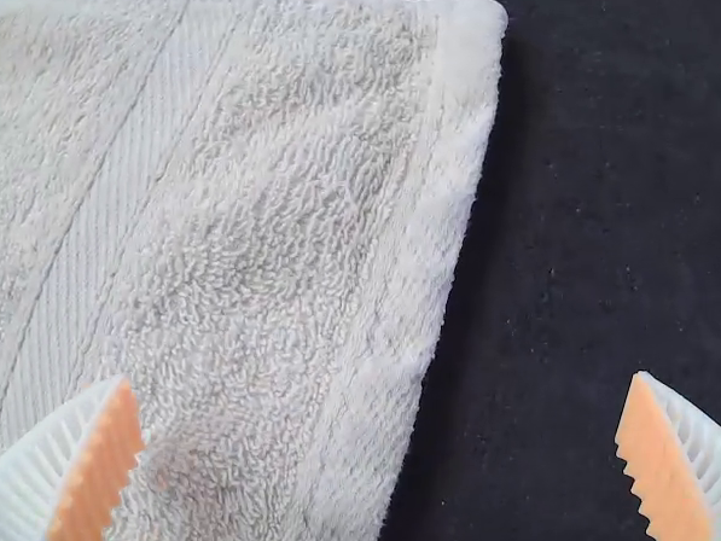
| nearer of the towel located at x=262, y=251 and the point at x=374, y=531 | the point at x=374, y=531 |
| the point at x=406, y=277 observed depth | 12.9 cm |
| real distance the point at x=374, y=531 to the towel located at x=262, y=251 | 5.9 cm |
